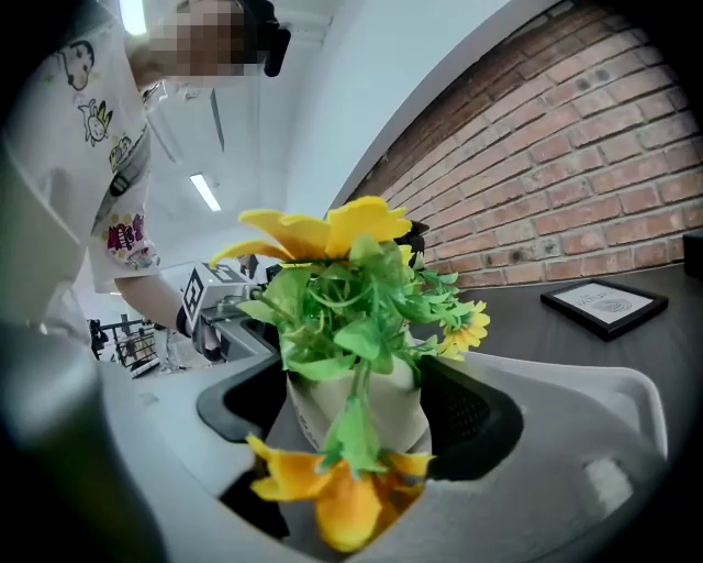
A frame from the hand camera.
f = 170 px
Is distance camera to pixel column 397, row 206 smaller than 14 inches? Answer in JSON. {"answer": false}
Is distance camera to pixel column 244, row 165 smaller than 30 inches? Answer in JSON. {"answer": false}
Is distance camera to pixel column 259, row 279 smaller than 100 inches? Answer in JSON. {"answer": true}
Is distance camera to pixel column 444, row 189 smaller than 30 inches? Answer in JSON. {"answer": true}
